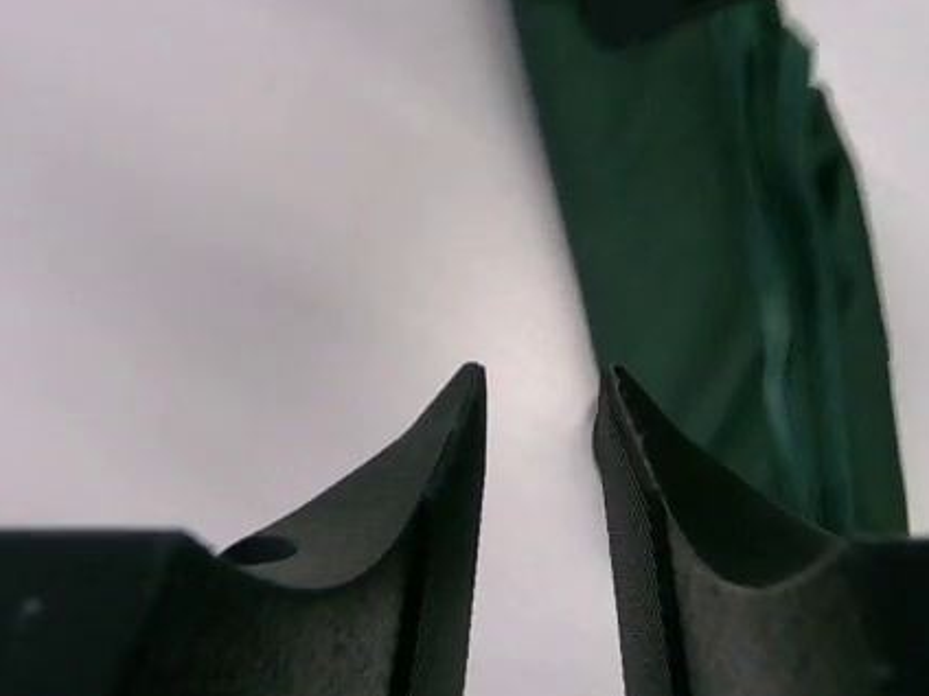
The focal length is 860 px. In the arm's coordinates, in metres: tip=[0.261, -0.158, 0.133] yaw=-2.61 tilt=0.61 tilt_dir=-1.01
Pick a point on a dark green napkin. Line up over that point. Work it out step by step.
Dark green napkin: pixel (695, 152)
Where the gripper would land: (552, 235)
Offset right in the picture ≈ 0.043 m
Offset up in the picture ≈ 0.026 m
Picture right, in the arm's axes = (cos(yaw), sin(yaw)) = (cos(-2.61), sin(-2.61)) = (-0.862, -0.507)
Picture up, in the arm's axes = (-sin(yaw), cos(yaw)) = (0.507, -0.862)
Move = offset right · picture right + offset up · picture up = 0.043 · (-0.862, -0.507) + 0.026 · (0.507, -0.862) = (-0.024, -0.044) m
New position = tip + move = (0.261, -0.158) + (-0.024, -0.044) = (0.237, -0.202) m
Distance to move = √((-0.024)² + (-0.044)²) = 0.050 m
Lined up already (within 0.02 m)? 0.050 ≥ 0.02, so no
